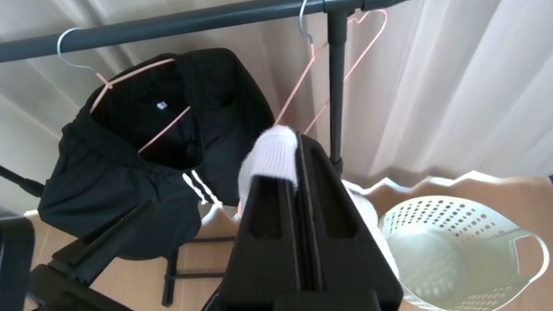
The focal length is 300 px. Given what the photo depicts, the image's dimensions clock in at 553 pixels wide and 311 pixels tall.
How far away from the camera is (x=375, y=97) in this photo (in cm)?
84.5

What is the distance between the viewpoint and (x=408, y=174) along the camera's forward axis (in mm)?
1249

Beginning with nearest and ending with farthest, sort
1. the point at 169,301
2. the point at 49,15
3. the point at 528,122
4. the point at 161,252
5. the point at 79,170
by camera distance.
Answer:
the point at 79,170 → the point at 49,15 → the point at 161,252 → the point at 528,122 → the point at 169,301

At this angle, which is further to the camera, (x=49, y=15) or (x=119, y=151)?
(x=49, y=15)

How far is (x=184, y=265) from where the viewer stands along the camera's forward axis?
1326 millimetres

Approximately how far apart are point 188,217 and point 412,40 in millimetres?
662

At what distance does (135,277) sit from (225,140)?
1.097 meters

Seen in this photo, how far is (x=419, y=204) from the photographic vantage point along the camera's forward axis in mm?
1091

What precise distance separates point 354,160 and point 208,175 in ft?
2.289

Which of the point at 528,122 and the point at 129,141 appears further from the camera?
the point at 528,122

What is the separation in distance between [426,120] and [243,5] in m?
0.797

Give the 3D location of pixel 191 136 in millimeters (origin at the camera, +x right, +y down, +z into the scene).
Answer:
(-161, -36, 562)

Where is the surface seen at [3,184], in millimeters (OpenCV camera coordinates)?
(-1065, 114, 1127)

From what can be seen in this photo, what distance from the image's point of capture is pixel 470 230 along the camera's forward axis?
110.4 centimetres

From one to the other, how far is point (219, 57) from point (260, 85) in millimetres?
237

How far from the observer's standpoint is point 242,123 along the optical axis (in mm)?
644

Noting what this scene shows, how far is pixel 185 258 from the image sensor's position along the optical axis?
4.388 feet

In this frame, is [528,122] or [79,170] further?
[528,122]

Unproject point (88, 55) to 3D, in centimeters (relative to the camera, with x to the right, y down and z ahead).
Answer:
(-40.1, -21.4, 62.4)

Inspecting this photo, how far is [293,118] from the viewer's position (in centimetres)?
88.5

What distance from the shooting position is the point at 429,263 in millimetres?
1187

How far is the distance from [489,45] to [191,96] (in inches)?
26.33

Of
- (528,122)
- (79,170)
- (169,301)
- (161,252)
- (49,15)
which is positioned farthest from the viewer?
(169,301)
